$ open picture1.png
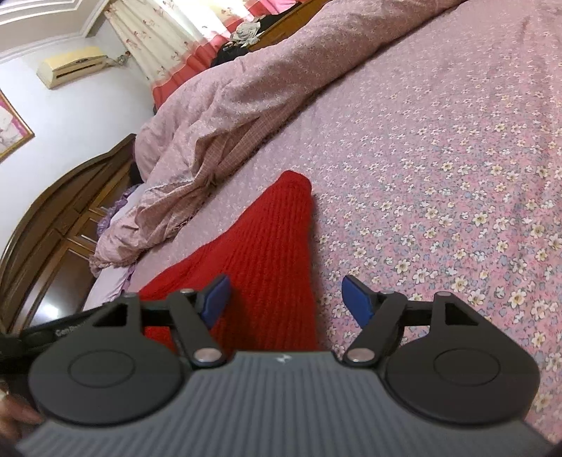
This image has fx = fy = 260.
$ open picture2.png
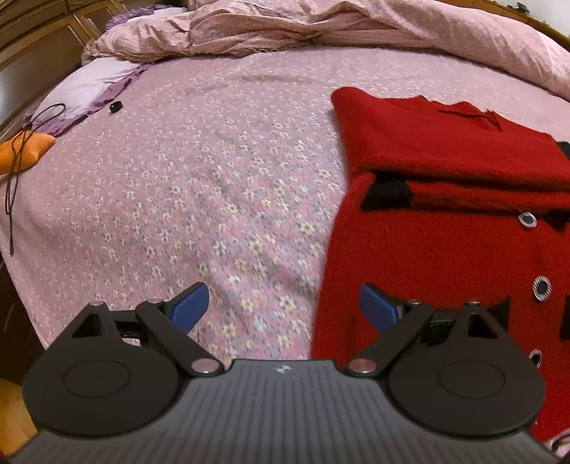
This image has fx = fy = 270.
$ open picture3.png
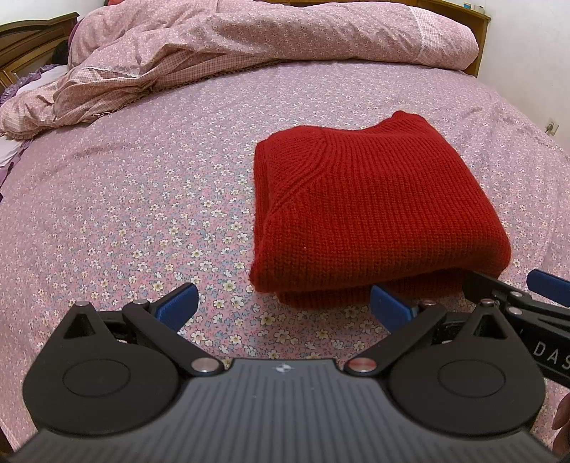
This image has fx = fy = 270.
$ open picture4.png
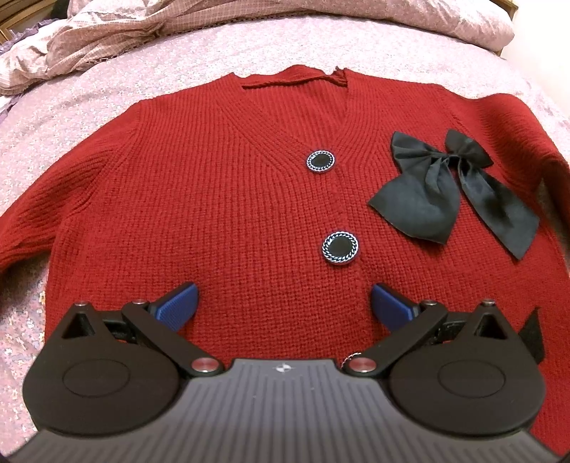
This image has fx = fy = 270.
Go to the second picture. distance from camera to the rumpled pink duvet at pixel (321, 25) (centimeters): 50.8
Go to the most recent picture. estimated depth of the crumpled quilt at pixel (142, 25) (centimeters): 39.7
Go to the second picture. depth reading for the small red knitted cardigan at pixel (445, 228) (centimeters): 19.8
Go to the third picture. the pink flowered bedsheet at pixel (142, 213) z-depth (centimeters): 29.3
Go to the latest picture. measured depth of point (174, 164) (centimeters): 19.9
